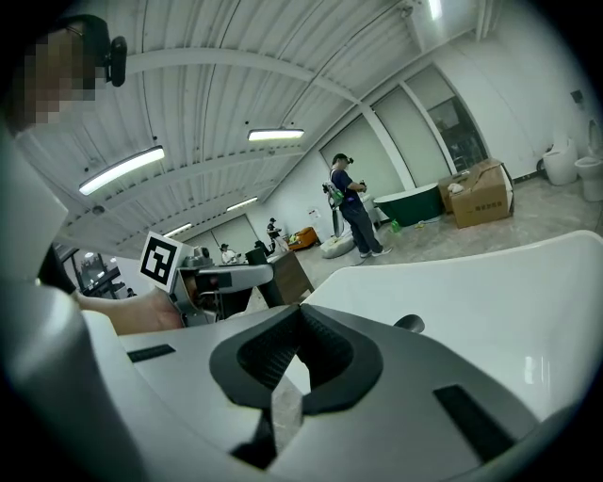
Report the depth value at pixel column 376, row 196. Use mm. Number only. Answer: 3128
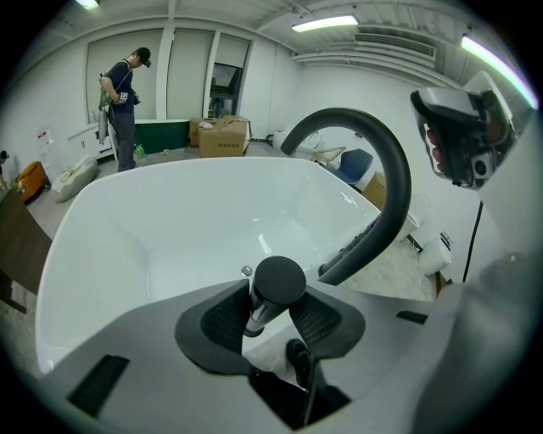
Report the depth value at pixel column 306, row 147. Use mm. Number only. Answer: 2478
